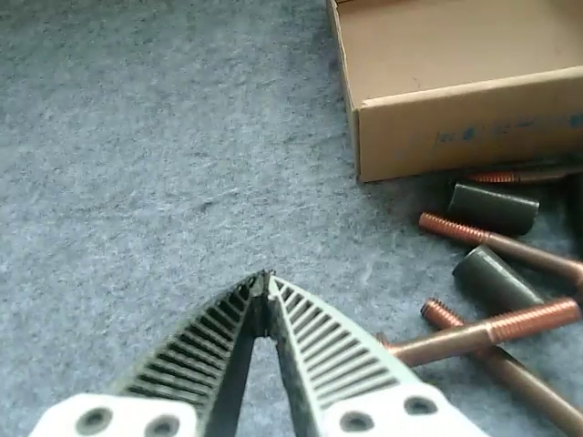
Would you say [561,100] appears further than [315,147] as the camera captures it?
No

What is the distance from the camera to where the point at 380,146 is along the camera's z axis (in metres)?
0.179

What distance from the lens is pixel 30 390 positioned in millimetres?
189

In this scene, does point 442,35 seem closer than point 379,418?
No

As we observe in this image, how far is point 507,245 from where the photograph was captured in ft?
0.557

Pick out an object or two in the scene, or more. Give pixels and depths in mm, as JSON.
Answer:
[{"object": "sleeve", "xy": [493, 208], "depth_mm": 174}, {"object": "bolt", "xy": [492, 331], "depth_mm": 144}]

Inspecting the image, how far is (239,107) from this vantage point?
0.819 feet

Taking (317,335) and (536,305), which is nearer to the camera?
(317,335)

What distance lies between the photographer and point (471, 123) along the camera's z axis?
6.65 inches

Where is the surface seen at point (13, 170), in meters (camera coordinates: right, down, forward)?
(-0.177, -0.030, 0.262)

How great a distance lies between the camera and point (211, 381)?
0.285ft

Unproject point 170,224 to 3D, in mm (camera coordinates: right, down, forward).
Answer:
(-64, 3, 218)

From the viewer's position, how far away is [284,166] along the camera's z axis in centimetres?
22.2

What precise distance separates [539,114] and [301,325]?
0.134 metres

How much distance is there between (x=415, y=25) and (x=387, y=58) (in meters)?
0.031

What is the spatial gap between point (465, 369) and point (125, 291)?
0.157 metres

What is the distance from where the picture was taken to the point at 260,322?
121mm

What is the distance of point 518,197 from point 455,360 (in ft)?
0.237
